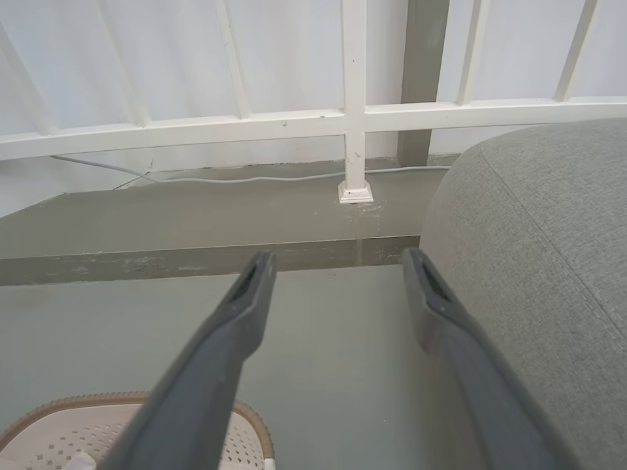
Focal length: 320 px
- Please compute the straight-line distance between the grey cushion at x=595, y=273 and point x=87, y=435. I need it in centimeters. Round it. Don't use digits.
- fifty centimetres
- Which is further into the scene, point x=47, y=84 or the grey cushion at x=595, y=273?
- point x=47, y=84
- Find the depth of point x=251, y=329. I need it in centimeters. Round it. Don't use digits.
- eight centimetres
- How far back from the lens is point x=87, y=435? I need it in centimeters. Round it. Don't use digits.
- thirty-six centimetres
